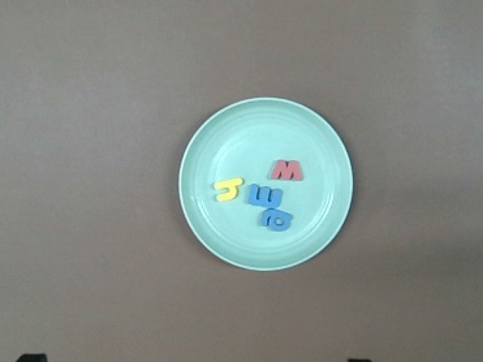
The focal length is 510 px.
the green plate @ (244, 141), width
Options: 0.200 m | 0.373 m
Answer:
0.200 m
